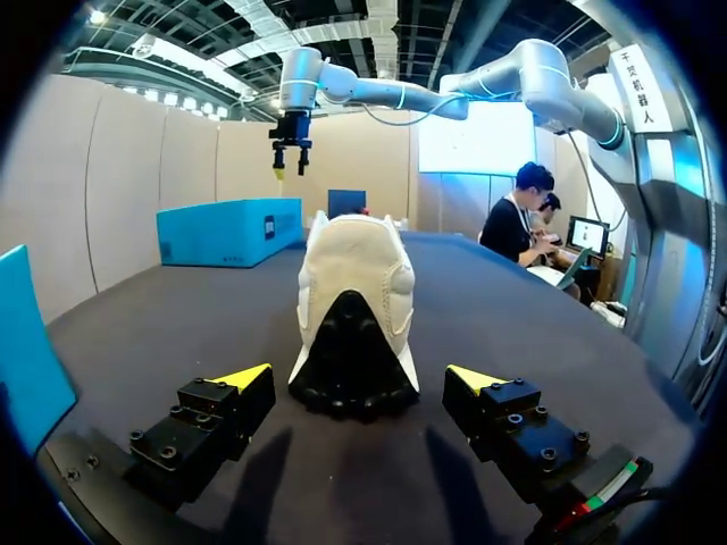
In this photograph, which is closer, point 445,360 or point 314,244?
point 314,244

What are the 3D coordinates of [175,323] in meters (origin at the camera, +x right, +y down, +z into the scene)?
(-0.230, 0.055, 0.229)

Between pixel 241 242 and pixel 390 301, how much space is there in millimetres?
413

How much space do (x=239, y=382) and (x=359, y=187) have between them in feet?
8.219

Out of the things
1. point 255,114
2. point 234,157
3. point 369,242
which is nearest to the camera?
point 369,242

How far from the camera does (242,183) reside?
234.9cm

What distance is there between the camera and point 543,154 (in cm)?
166.0

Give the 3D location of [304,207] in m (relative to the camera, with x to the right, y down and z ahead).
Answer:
(-0.647, -0.824, 2.649)

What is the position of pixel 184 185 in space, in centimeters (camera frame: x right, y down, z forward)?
(-166.1, -87.4, 169.0)

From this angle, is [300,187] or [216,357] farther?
[300,187]

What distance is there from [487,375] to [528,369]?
0.153 feet

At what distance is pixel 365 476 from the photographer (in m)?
0.096

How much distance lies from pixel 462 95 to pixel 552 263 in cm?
129.3

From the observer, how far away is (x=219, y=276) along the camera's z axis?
0.405m

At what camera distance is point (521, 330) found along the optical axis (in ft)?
0.777

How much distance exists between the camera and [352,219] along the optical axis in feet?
0.409

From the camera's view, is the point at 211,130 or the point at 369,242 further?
the point at 211,130

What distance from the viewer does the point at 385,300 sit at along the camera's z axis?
0.127 meters

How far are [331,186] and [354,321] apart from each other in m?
2.589

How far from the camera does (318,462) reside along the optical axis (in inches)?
4.06

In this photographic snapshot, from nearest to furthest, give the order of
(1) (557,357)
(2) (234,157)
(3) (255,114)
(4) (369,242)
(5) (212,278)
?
(4) (369,242), (1) (557,357), (5) (212,278), (2) (234,157), (3) (255,114)

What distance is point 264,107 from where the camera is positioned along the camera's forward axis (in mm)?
3906

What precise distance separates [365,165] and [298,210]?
6.073 ft
